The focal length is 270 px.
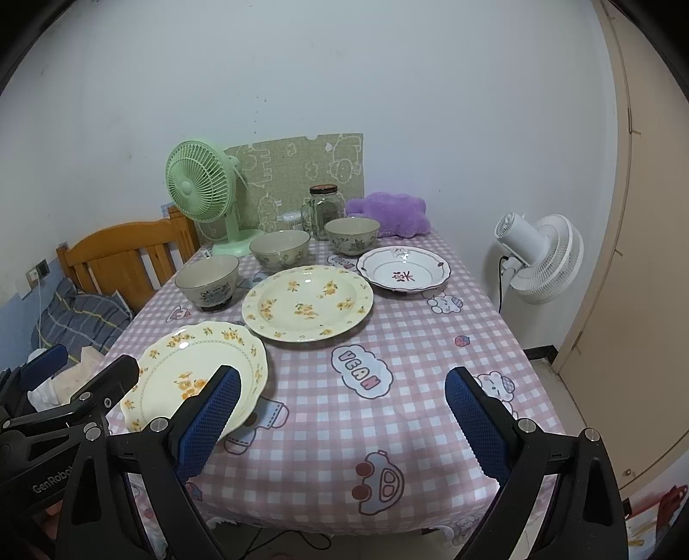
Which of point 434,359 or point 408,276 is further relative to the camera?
point 408,276

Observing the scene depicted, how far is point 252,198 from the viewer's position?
734mm

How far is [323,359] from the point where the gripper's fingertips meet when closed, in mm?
223

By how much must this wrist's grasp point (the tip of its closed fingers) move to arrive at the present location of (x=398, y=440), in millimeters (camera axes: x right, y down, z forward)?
(57, 112, 111)

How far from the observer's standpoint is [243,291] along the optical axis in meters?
0.502

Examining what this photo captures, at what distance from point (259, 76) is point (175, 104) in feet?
0.939

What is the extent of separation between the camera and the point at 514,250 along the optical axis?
2.043ft

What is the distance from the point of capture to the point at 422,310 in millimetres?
421

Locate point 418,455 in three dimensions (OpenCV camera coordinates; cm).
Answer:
(7.6, 15.9, 22.2)

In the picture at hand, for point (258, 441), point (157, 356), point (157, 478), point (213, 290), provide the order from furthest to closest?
point (213, 290)
point (157, 356)
point (258, 441)
point (157, 478)

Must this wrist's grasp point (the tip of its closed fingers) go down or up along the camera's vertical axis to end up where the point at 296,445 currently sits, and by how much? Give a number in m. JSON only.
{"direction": "down", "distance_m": 0.119}

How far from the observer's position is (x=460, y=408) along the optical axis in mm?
93

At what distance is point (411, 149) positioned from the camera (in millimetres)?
652

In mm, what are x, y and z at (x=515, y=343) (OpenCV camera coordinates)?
(261, 72, 333)

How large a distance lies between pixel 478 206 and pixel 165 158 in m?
1.026

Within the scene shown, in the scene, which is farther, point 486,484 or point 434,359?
point 434,359

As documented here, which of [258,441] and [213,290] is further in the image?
[213,290]

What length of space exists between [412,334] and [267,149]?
2.079 feet

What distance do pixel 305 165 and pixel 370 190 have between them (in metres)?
0.202

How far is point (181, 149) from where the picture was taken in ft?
1.518

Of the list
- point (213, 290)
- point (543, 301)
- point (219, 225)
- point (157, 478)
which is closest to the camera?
point (157, 478)

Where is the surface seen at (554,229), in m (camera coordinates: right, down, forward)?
(0.609, -0.188, 0.563)

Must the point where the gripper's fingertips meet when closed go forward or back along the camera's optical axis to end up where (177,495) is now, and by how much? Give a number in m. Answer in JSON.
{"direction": "back", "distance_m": 0.089}

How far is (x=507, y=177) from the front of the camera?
670mm

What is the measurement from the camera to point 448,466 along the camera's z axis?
205 millimetres

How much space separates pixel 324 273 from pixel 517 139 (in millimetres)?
754

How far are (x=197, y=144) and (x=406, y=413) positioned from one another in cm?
63.4
